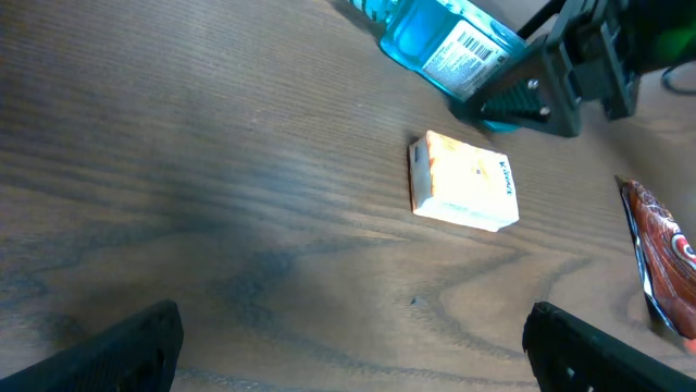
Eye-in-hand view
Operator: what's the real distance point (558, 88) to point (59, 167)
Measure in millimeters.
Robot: 264 mm.
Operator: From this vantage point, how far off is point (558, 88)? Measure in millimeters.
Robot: 210 mm.
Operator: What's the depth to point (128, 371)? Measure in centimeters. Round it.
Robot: 8 cm.
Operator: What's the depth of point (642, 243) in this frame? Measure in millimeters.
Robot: 328 mm.
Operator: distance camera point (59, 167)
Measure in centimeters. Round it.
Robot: 15 cm.
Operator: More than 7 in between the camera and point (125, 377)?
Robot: Nope.
